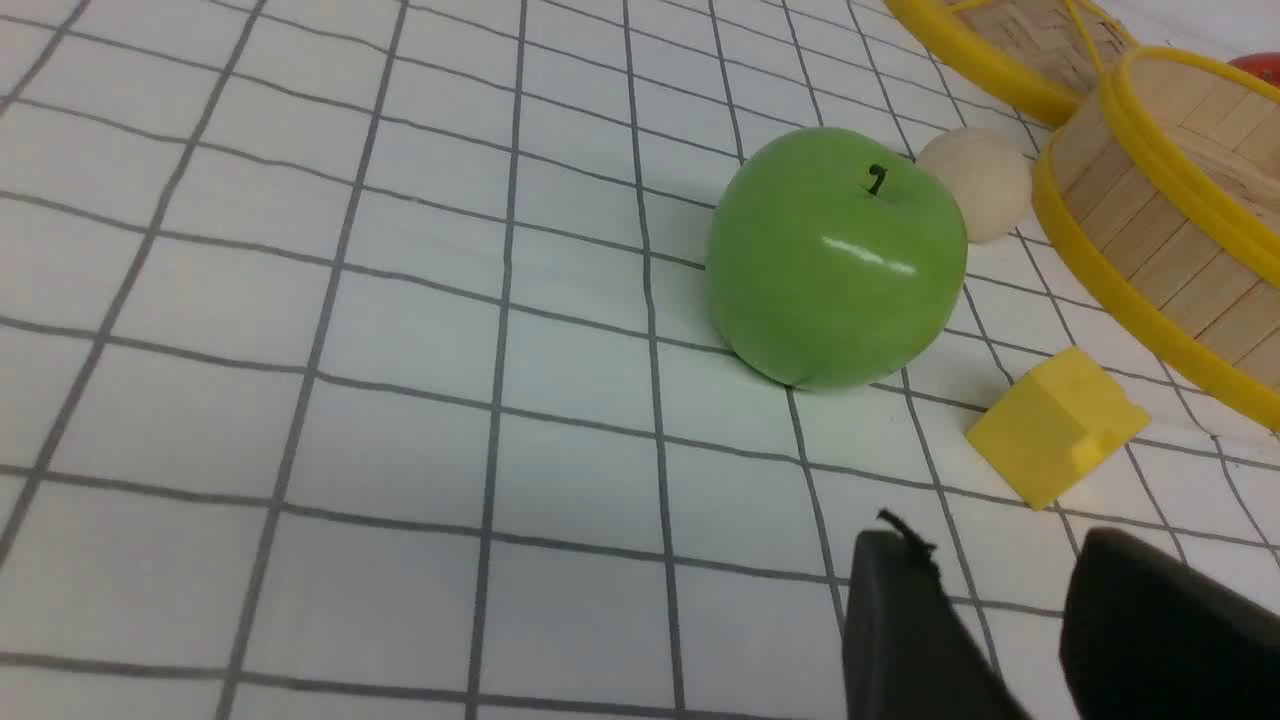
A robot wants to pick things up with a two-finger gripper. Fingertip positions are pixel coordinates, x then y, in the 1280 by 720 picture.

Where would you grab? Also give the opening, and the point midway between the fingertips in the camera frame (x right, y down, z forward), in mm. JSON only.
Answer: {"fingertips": [[710, 182], [957, 347]], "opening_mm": 90, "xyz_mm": [57, -33, 276]}

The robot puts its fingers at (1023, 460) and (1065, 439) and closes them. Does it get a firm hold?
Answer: No

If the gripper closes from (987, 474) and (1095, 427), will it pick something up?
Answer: Yes

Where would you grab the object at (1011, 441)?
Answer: [[969, 368], [1115, 521]]

